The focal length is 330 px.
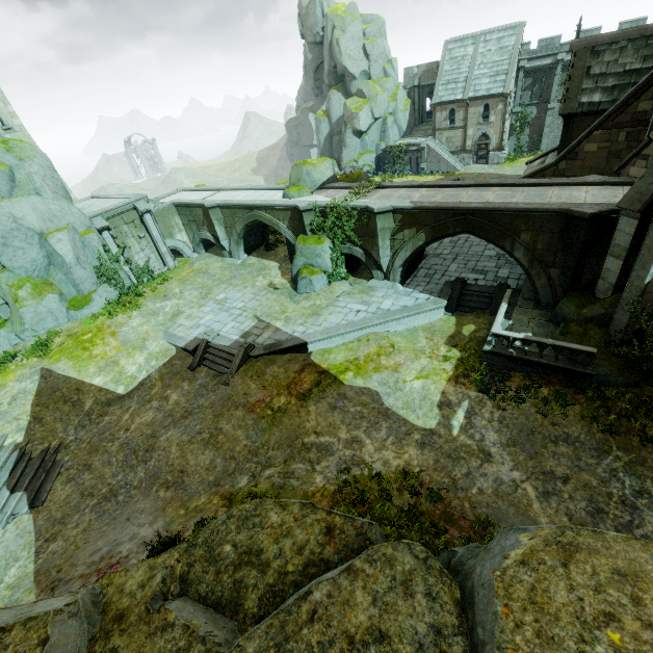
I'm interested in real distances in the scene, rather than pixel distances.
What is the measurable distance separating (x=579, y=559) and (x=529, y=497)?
9.85 meters

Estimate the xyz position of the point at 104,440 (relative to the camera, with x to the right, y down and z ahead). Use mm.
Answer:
(-10640, 5451, 16026)

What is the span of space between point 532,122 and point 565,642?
2079 inches

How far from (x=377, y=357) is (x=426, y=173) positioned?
35.4 m

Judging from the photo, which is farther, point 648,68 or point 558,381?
point 648,68

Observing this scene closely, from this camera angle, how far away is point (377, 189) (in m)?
21.2

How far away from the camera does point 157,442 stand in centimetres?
1529

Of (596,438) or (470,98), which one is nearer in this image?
(596,438)

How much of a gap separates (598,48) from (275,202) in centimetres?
1924

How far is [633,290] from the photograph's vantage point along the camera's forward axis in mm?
12001

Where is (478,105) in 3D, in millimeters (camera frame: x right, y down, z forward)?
(18078, -26229, 39232)

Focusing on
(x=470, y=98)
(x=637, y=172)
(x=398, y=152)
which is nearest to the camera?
(x=637, y=172)

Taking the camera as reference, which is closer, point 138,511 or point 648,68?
point 138,511

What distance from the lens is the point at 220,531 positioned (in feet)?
16.9

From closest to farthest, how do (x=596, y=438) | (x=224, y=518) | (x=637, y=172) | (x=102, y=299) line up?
(x=224, y=518)
(x=596, y=438)
(x=637, y=172)
(x=102, y=299)

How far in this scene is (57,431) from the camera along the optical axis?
53.8ft

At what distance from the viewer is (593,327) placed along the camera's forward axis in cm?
1353

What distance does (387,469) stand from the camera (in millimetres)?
12592

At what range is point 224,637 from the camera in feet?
13.3

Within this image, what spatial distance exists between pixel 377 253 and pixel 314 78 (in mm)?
47733

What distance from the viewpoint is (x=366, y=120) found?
146ft

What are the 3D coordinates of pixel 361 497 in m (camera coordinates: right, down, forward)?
(1.21, 5.95, 11.61)

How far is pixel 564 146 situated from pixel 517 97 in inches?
1137
